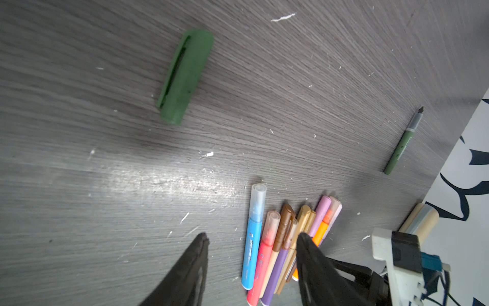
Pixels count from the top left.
[request] How far laterally do the gripper fingers have to travel to be aligned with the pink cap at <272, 221>? I need it in cm. Reply in plain English.
[reply] Relative to the jaws, the side-to-side position of the pink cap at <272, 221> is 2.6cm right.
[request] how far in front of the tool tip is the dark green pen at <408, 134>, along the approach
I need it in cm. Reply in plain English.
[reply] The dark green pen at <408, 134> lies ahead of the gripper tips, along the gripper axis, by 20.8cm.
[request] In this wrist-cam shot, is the dark green pen at <408, 134> on the left or the right side of the fingers? Reply in plain English.
[reply] To bring the tool in line with the dark green pen at <408, 134>, nudge it right.
[request] I need the approach-axis distance from the fingertips to the pink cap at <272, 221>. I need it in cm. Reply in plain English.
[reply] Projected onto the approach axis, the distance from the fingertips to the pink cap at <272, 221> comes to 7.5cm.
